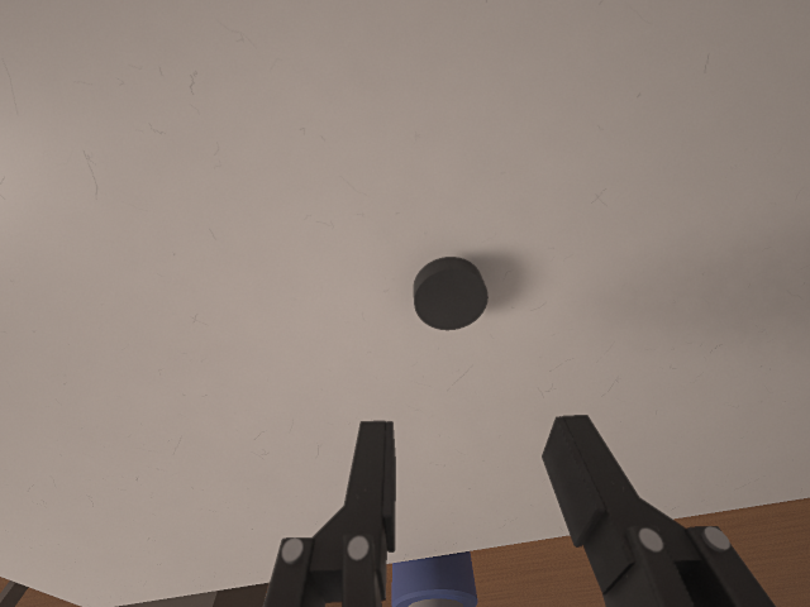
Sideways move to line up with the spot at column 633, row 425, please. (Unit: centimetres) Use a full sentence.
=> The sideways correction needed to align the end effector with the spot at column 633, row 425 is 13 cm to the right.
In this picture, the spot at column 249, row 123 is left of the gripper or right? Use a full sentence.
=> To grasp the spot at column 249, row 123, the jaws have to slide left.
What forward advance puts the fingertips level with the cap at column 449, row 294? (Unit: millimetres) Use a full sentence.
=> The cap at column 449, row 294 lies ahead of the gripper tips, along the gripper axis, by 54 mm.
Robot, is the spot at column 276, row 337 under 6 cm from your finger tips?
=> No
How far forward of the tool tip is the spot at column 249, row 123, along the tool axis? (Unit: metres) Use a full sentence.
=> The gripper's remaining advance to be level with the spot at column 249, row 123 is 0.07 m.
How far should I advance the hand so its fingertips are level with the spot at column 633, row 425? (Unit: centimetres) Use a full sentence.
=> The forward offset of the spot at column 633, row 425 from the gripper's fingertips along the gripper's axis is 7 cm.
